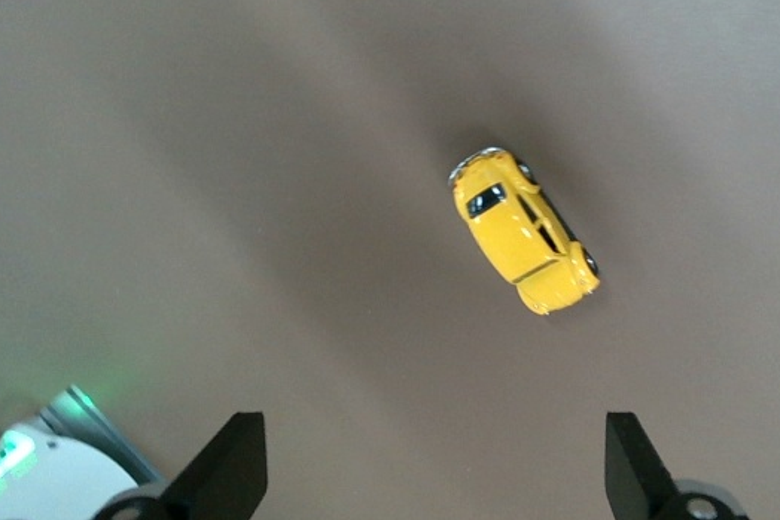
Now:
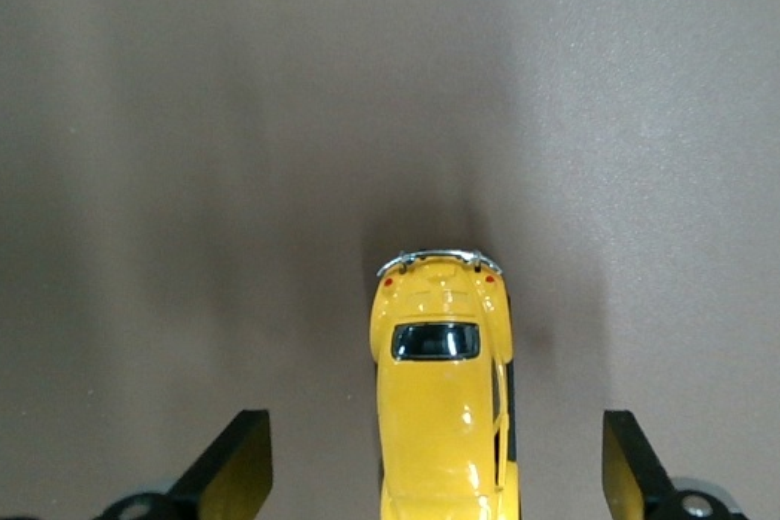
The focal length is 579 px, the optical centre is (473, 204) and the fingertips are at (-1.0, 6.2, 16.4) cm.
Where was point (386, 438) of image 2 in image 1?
[490, 256]
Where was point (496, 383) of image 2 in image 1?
[526, 205]
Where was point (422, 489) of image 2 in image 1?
[524, 273]
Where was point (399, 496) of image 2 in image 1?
[517, 282]
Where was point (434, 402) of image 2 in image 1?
[502, 228]
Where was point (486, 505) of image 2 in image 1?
[567, 267]
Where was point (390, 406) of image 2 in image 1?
[483, 240]
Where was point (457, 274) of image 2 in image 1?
[483, 163]
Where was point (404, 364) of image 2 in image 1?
[477, 218]
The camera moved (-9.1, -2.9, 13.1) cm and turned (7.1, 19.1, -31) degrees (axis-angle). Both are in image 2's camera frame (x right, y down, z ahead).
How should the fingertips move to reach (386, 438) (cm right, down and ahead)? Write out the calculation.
In image 1: (490, 256)
Lens distortion: small
Corrected for the turn = (490, 256) rotated by (-7.1, -19.1, 31) degrees = (247, 279)
Shift in y = 279 - 438 = -159 px
Pixels from centre = 279 - 204 = 75 px
Depth = (focal length * move down - pixels from centre * move ahead) / shift = (579 * (-2.9) - 75 * 13.1) / (-159) = (-1679.1 - 982.5) / (-159) = -2661.6 / (-159) = 16.7 cm
Right of the camera = (x - centre x) * depth / focal length = (386 - 473) * 16.7 / 579 = -2.5 cm
Down from the camera = (y - centre y) * depth / focal length = (438 - 204) * 16.7 / 579 = 6.7 cm
From the fingertips = (right, down, depth) - fingertips = (-2.5, 6.7, 16.7) - (-1.0, 6.2, 16.4) = (-1.5, 0.5, 0.3) cm
Between the fingers? yes
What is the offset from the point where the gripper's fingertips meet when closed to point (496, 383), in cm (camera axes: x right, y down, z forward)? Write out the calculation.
In image 1: (526, 205)
Lens distortion: small
Corrected for the turn = (526, 205) rotated by (-7.1, -19.1, 31) degrees = (311, 251)
Shift in x = 311 - 496 = -185 px
Pixels from centre = 311 - 473 = -162 px
Depth = (focal length * move right - pixels from centre * move ahead) / shift = (579 * (-9.1) - (-162) * 13.1) / (-185) = (-5268.9 - (-2122.2)) / (-185) = -3146.7 / (-185) = 17.0 cm
Right of the camera = (x - centre x) * depth / focal length = (496 - 473) * 17.0 / 579 = 0.7 cm
Down from the camera = (y - centre y) * depth / focal length = (383 - 204) * 17.0 / 579 = 5.3 cm
From the fingertips = (right, down, depth) - fingertips = (0.7, 5.3, 17.0) - (-1.0, 6.2, 16.4) = (1.7, -0.9, 0.6) cm
Between the fingers? maybe
